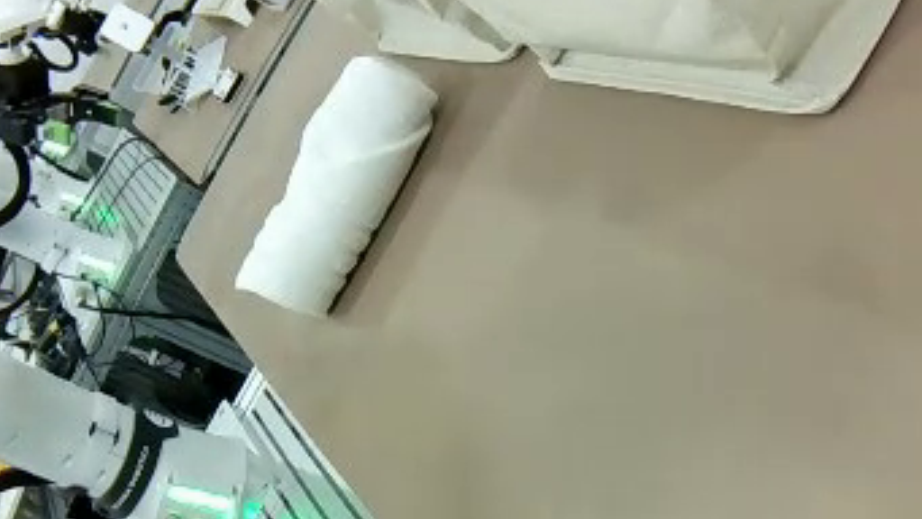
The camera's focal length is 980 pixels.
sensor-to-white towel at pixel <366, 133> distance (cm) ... 73
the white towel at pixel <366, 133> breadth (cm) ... 8
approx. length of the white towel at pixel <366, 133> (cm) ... 21
